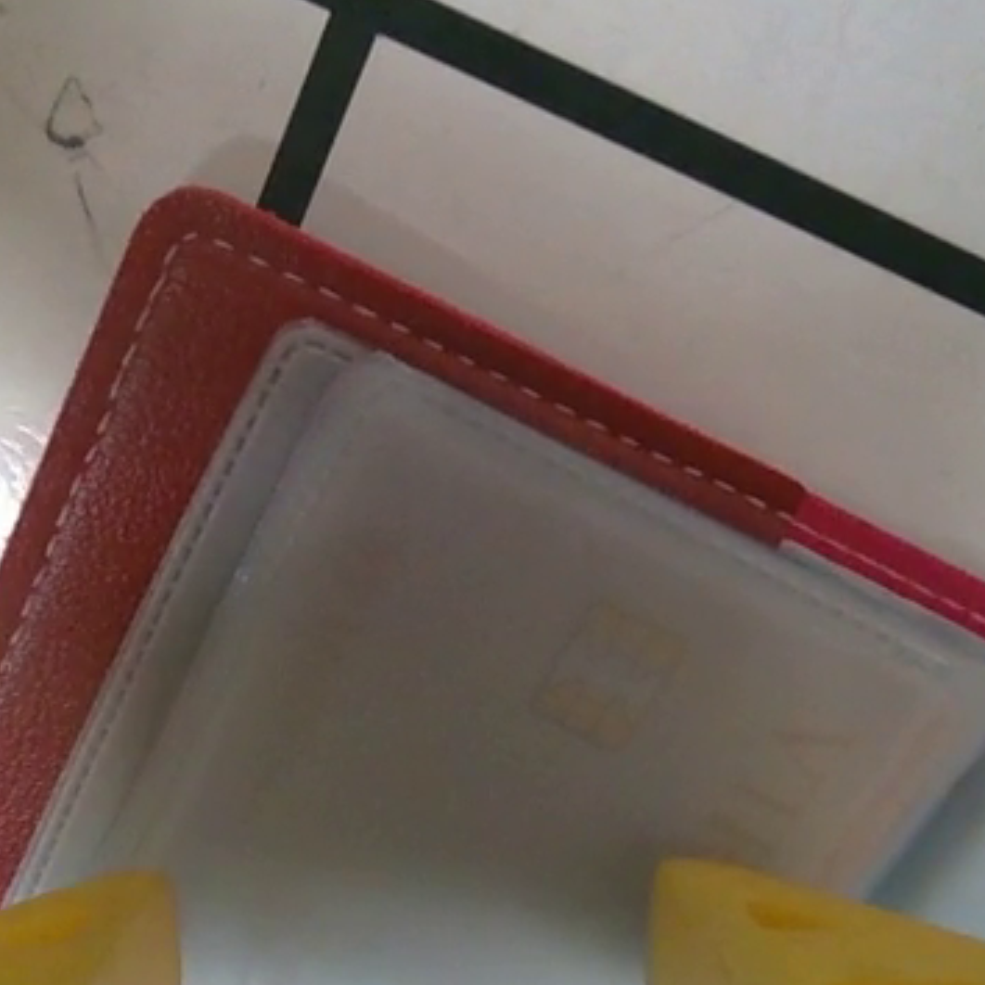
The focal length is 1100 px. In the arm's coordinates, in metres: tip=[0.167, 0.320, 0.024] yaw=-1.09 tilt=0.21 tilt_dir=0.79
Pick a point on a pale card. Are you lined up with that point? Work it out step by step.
Pale card: pixel (610, 677)
Going straight down, the gripper lands at: (412, 895)
Gap right in the picture: about 0.017 m
Gap up in the picture: about 0.022 m
Picture right, in the arm's axes = (cos(yaw), sin(yaw)) = (cos(-1.09), sin(-1.09)) = (0.462, -0.887)
Picture up, in the arm's axes = (-sin(yaw), cos(yaw)) = (0.887, 0.462)
Move = gap right * picture right + gap up * picture up = 0.017 * (0.462, -0.887) + 0.022 * (0.887, 0.462) = (0.027, -0.005) m
Goal = tip + move = (0.167, 0.320) + (0.027, -0.005) = (0.194, 0.315) m
Distance to move = sqrt(0.027^2 + (-0.005)^2) = 0.027 m
Lined up (within 0.02 m)? 0.027 >= 0.02, so no
